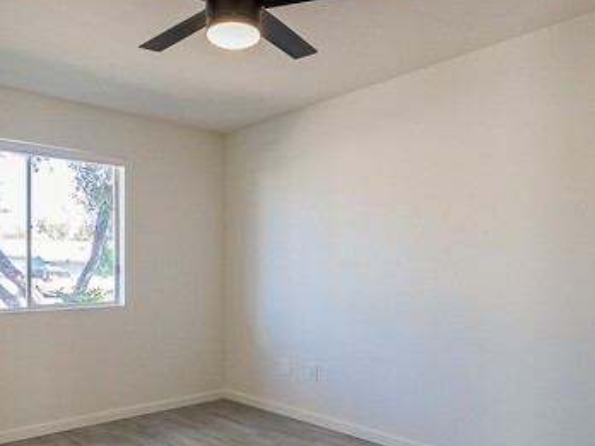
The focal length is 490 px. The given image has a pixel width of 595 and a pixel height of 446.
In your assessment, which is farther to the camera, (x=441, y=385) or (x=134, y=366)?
(x=134, y=366)

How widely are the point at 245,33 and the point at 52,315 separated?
268 cm

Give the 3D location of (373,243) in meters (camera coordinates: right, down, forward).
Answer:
(0.53, 0.17, 3.64)

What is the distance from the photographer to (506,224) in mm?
3053

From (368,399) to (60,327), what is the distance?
2.39 metres

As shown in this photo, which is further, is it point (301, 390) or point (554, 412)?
point (301, 390)

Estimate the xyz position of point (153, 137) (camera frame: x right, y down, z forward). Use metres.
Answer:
(-1.29, -0.74, 4.28)

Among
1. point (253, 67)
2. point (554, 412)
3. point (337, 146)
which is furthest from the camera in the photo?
point (337, 146)

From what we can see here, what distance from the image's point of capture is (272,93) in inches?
149

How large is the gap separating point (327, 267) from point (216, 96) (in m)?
1.57

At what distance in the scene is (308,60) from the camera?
3.21 metres

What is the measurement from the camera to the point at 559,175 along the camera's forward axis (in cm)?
289

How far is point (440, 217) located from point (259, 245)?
1.72 meters

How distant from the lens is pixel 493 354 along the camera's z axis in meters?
3.01

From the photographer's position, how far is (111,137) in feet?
13.1

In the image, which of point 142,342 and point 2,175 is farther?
point 142,342

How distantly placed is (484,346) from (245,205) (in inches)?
95.4

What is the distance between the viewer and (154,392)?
4050 millimetres

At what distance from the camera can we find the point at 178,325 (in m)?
4.31

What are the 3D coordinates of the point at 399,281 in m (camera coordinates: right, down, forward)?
(0.68, 0.42, 3.47)

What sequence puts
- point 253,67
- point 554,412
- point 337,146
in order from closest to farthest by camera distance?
point 554,412
point 253,67
point 337,146

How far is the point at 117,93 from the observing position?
11.9ft

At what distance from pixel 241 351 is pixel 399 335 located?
1.69m
